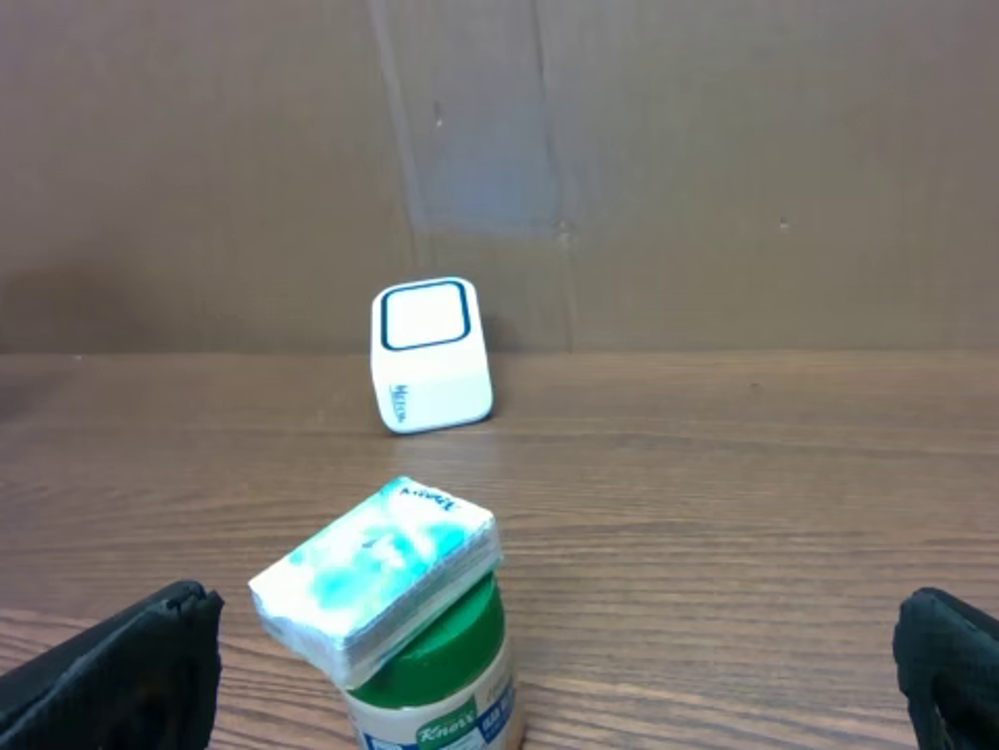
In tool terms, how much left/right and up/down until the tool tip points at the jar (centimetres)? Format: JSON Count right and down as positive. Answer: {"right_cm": -4.9, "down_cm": 13.1}
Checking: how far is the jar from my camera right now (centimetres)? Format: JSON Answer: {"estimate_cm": 23.4}
